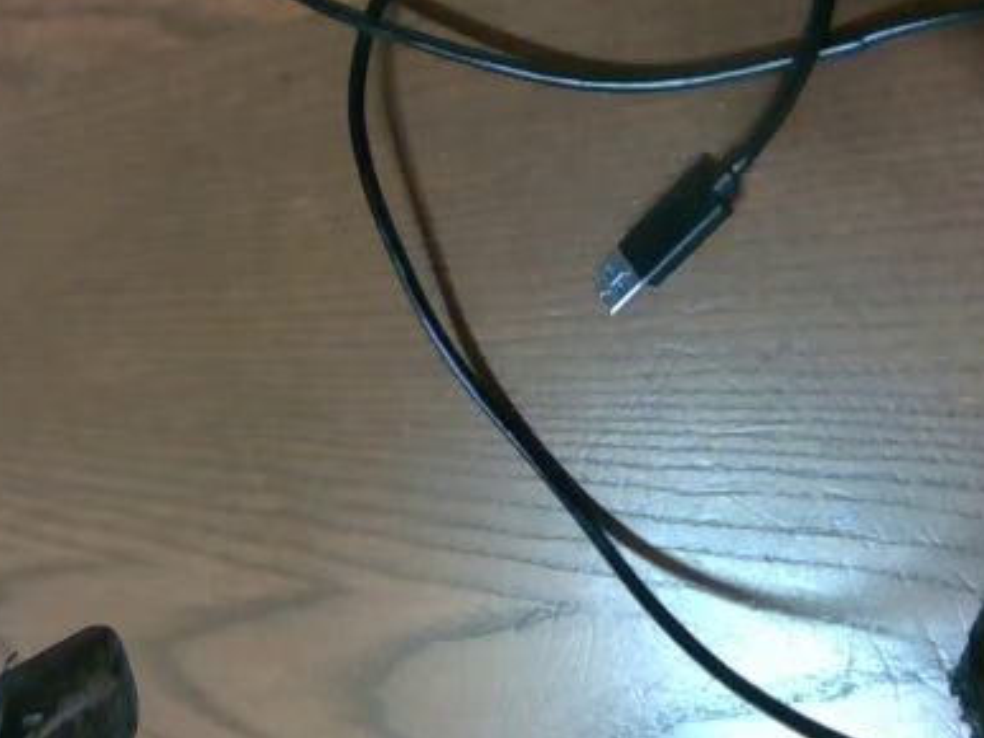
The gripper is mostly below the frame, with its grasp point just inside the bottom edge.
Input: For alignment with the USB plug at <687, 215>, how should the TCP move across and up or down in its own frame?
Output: Right: 3.9 cm, up: 2.9 cm
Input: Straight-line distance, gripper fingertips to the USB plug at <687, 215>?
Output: Approx. 13.9 cm
